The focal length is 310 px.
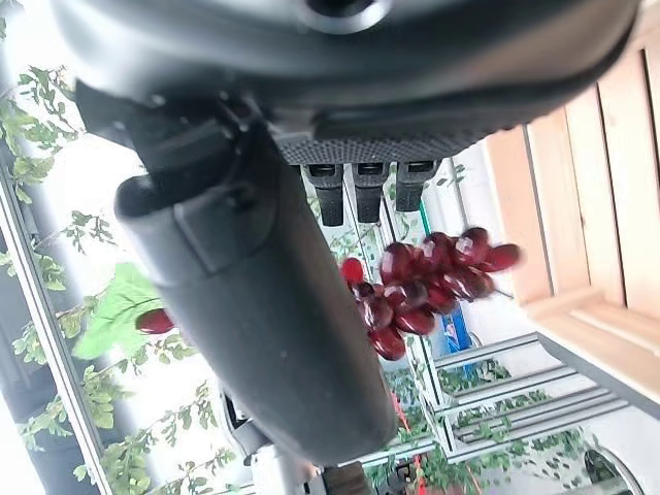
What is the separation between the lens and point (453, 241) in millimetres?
191

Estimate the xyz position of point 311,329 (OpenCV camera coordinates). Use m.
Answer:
(-0.004, 0.017, 0.073)

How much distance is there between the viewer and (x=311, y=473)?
23.6cm

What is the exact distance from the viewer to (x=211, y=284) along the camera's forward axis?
2.46 inches

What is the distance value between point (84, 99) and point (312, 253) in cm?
5.0

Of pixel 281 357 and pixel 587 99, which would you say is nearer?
pixel 281 357

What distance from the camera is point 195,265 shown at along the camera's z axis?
0.060 metres

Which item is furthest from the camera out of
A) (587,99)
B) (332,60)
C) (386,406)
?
(587,99)

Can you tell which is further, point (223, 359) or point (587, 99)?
point (587, 99)

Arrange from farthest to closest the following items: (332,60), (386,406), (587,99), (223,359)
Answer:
(587,99) > (386,406) > (223,359) > (332,60)

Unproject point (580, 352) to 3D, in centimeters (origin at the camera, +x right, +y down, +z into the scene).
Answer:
(30.4, 11.5, 37.7)

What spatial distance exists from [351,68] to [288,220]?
3.0 cm

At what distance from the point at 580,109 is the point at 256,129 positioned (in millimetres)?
528

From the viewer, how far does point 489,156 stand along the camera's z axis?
45.9 cm

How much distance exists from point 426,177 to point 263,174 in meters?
0.080

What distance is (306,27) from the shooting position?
4.4cm

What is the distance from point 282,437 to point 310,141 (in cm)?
7.7

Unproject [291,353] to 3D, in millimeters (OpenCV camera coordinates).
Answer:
(-9, 22, 71)

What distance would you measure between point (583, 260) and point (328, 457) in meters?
0.554

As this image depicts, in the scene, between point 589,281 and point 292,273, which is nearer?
point 292,273

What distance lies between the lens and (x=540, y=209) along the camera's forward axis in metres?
0.467

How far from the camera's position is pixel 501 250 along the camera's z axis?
0.177 meters

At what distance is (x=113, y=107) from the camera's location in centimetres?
5.3
